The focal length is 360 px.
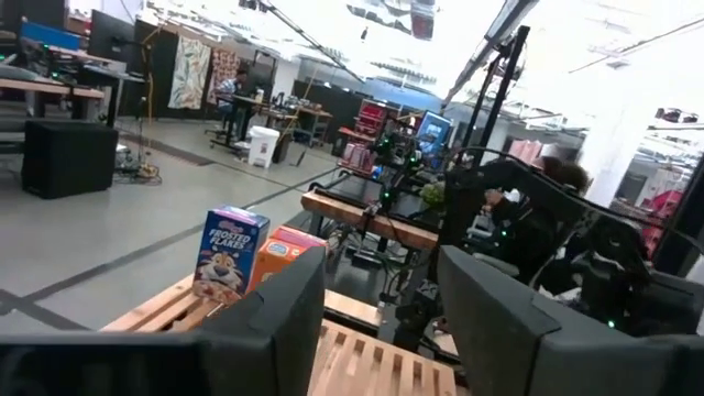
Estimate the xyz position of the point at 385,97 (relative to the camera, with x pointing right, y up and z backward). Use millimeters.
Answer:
(470, 1561, -5354)

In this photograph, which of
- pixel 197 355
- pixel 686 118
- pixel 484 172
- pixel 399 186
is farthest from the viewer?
pixel 686 118

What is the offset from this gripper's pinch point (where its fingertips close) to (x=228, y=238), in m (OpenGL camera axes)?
(-0.173, -0.029, -0.351)

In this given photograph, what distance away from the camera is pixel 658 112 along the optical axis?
429.7 cm

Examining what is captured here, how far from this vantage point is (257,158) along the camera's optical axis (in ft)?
18.496

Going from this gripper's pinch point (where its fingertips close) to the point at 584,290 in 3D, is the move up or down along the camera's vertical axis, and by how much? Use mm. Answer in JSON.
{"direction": "down", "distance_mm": 116}

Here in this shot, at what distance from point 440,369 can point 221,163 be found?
5.443 m

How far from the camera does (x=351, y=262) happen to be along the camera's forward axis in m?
3.015

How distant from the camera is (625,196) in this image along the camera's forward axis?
4.623 m

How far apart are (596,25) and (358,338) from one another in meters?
5.131

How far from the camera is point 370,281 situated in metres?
2.766

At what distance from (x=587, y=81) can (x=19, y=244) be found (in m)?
5.796

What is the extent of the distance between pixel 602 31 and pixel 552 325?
537.9cm

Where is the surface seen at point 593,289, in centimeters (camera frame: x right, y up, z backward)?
(34.9, -12.9, -51.4)

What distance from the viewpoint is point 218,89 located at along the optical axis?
17.628 ft

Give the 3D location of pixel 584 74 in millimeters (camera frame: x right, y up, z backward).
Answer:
(2909, 1603, -4450)

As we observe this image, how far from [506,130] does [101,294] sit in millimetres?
4864

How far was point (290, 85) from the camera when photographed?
18.356 ft

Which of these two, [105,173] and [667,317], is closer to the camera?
[667,317]

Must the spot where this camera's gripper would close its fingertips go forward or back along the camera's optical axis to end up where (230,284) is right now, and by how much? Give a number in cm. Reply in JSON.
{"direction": "forward", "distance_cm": 36.3}

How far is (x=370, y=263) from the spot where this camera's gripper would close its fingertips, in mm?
2916

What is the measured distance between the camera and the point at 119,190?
134.12 inches

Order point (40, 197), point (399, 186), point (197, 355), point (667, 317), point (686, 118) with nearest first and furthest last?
point (197, 355), point (667, 317), point (399, 186), point (40, 197), point (686, 118)

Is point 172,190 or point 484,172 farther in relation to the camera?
point 172,190

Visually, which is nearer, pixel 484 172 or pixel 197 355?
pixel 197 355

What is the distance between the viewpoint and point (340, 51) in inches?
208.69

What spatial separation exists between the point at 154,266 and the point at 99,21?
109.43 inches
